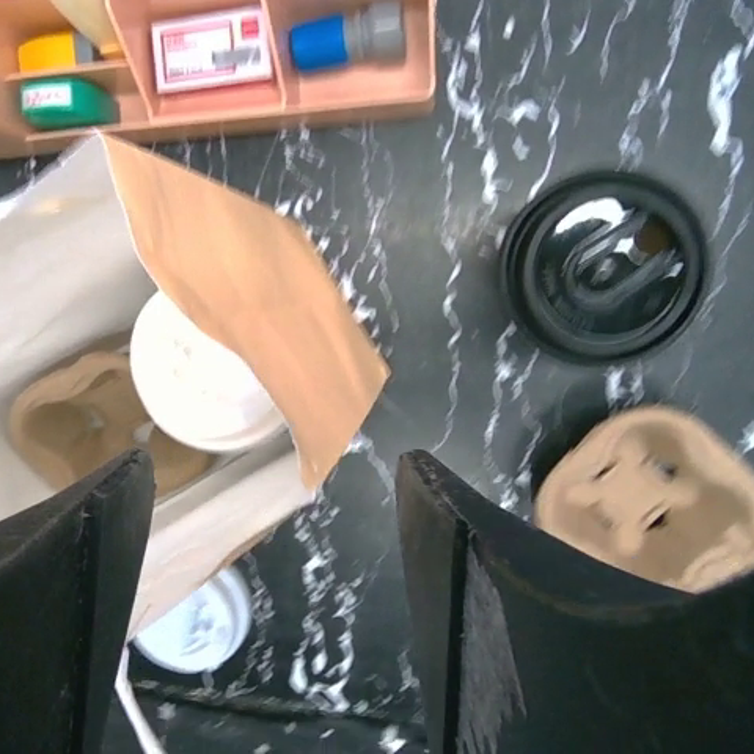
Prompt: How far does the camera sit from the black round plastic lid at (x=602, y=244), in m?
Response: 0.29 m.

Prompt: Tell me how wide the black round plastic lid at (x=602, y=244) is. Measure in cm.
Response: 8 cm.

